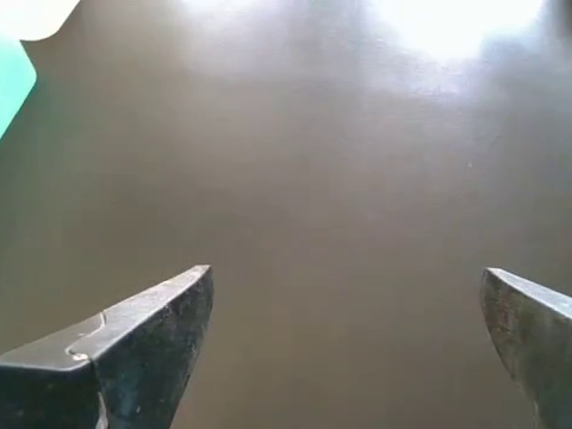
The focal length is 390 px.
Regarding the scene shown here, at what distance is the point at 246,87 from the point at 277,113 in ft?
0.106

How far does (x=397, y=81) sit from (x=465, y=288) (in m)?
0.154

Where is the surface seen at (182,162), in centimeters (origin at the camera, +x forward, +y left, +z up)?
(24.4, 6.3, 3.2)

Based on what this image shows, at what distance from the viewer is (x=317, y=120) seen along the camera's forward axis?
257 millimetres

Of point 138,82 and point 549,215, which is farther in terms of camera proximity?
point 138,82

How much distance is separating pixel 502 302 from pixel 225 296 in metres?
0.141

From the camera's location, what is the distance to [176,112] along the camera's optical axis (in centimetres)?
26.4

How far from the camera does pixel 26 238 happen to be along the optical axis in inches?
8.78

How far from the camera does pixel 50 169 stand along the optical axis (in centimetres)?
24.5

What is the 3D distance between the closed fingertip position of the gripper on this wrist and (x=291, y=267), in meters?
0.104

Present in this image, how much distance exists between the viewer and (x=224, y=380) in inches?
7.27

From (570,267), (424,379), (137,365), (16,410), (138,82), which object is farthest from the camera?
(138,82)

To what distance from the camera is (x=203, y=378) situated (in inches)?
7.31

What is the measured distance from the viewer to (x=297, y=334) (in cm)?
19.4

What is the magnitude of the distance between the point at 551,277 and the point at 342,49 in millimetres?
209

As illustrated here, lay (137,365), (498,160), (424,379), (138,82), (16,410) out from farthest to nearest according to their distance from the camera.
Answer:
1. (138,82)
2. (498,160)
3. (424,379)
4. (137,365)
5. (16,410)

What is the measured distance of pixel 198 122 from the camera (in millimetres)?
259

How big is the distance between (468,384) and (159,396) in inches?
6.25

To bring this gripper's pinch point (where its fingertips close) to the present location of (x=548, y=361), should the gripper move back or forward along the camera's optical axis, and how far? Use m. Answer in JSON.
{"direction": "back", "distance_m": 0.031}

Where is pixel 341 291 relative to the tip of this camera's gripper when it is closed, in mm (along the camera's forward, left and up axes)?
(95, -12, -20)

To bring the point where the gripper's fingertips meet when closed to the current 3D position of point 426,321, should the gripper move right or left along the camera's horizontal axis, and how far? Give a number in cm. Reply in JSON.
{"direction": "right", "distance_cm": 5.5}

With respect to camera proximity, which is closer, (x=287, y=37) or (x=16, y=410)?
(x=16, y=410)

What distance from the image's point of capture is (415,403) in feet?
0.580

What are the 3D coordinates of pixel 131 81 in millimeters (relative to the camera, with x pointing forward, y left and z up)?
(278, 107, 93)

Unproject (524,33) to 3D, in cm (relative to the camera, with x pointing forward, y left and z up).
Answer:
(29.5, -19.2, 14.5)

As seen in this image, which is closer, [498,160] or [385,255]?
[385,255]

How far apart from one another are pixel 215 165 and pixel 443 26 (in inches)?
8.45
